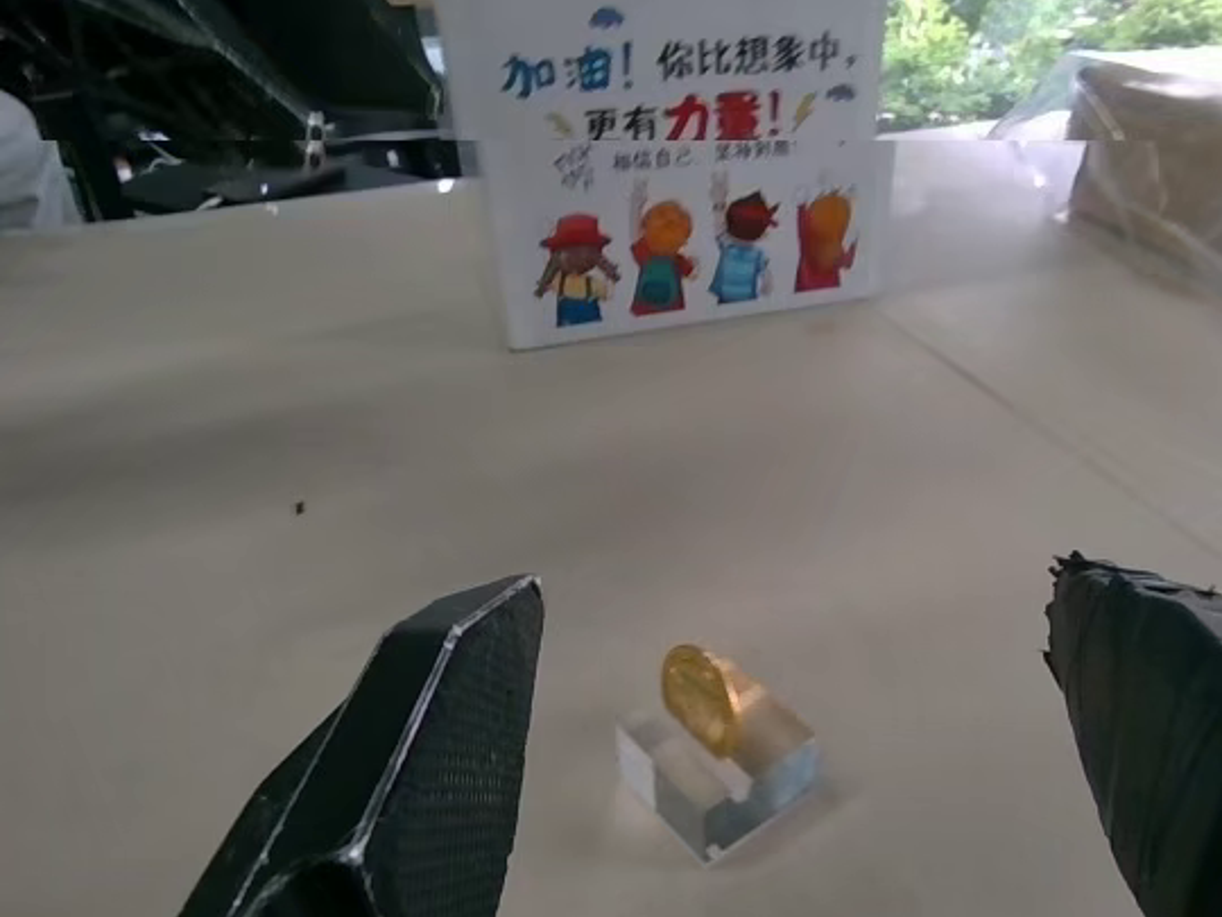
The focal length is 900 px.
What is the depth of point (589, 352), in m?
0.349
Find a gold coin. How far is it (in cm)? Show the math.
Location: (702, 698)
Edges: (700, 648), (700, 741)
Apparent size = 741 - 648 = 93 px
Physical size ~ 1.7 cm
Depth = focal length * physical size / apparent size = 900 * 1.7 / 93 = 16.5 cm
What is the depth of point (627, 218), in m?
0.327
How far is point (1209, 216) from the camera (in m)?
0.379
